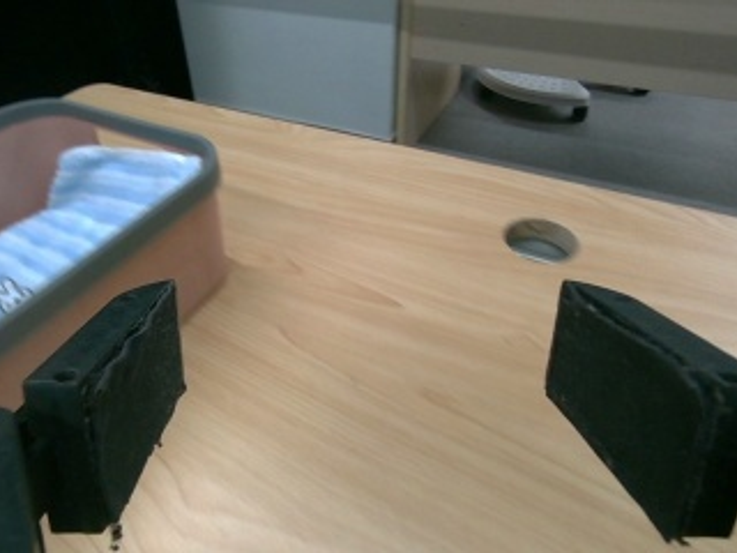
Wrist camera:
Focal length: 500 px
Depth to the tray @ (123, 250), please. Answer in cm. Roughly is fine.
23
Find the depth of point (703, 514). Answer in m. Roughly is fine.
0.07
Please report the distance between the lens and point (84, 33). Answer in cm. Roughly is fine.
144
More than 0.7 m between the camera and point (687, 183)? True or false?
true
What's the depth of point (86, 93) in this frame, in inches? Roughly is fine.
22
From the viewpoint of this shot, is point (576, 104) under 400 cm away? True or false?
true
